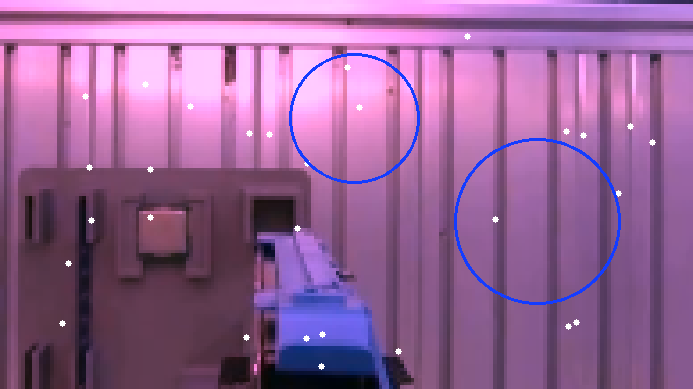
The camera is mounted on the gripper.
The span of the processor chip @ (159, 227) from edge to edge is 3.3 centimeters.
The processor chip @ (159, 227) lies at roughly 44.1 centimeters from the camera.
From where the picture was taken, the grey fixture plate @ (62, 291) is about 44.9 centimeters away.
